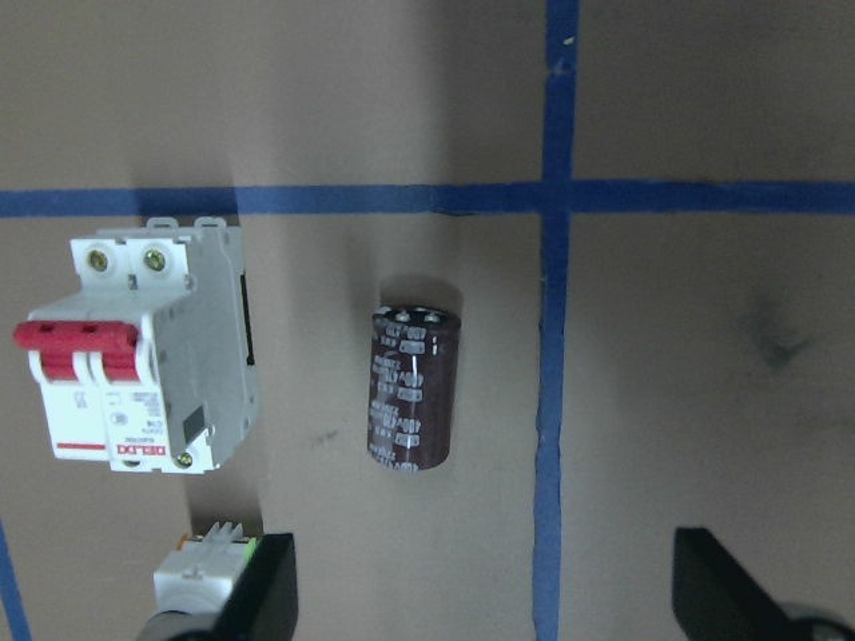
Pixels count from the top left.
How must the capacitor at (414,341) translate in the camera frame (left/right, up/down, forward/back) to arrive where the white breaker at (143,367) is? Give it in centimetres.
Left 7.1 cm / down 0.6 cm / back 3.2 cm
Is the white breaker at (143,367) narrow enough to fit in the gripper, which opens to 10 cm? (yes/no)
Yes
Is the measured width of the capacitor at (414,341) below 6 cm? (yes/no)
Yes
